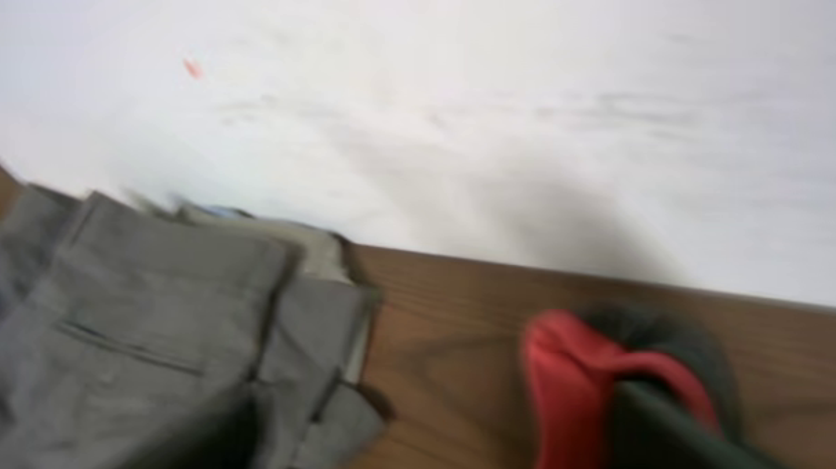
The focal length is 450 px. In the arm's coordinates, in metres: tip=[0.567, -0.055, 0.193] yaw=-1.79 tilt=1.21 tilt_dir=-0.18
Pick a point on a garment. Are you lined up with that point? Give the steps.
Garment: at (128, 335)
Going straight down, the gripper lands: below the picture
Offset right in the picture ≈ -0.231 m
Offset up in the picture ≈ 0.124 m
Picture right, in the arm's axes = (cos(yaw), sin(yaw)) = (cos(-1.79), sin(-1.79)) = (-0.217, -0.976)
Picture up, in the arm's axes = (-sin(yaw), cos(yaw)) = (0.976, -0.217)
Move = offset right * picture right + offset up * picture up = -0.231 * (-0.217, -0.976) + 0.124 * (0.976, -0.217) = (0.171, 0.199) m
New position = tip + move = (0.567, -0.055) + (0.171, 0.199) = (0.738, 0.144) m
Distance to move = sqrt(0.171^2 + 0.199^2) = 0.262 m
Lined up (within 0.02 m)? 0.262 >= 0.02, so no
